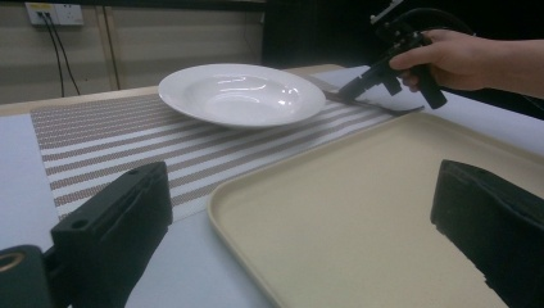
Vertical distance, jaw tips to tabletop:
9.6 cm
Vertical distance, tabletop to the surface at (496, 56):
11.0 cm
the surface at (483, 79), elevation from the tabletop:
7.9 cm
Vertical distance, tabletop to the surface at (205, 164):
0.0 cm
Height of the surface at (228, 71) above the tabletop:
3.2 cm
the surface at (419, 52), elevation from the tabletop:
10.0 cm
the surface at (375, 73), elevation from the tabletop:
6.0 cm
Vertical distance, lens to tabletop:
16.2 cm
